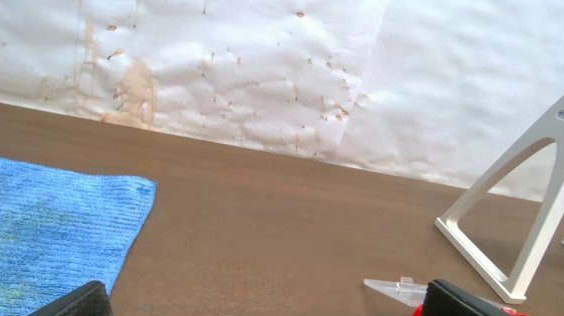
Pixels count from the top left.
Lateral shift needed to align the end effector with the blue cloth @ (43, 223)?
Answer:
23.1 cm to the left
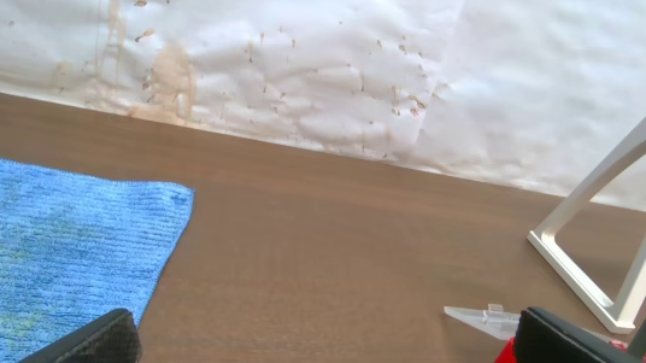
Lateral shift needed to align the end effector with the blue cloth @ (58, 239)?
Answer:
23.1 cm to the left
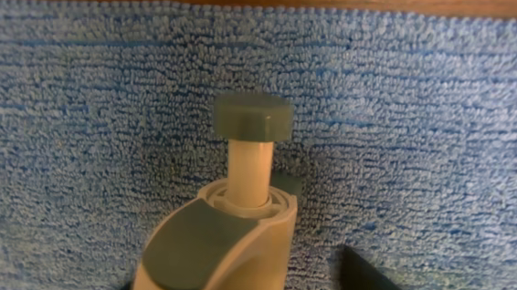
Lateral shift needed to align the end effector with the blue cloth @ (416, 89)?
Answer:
4.7 cm to the right
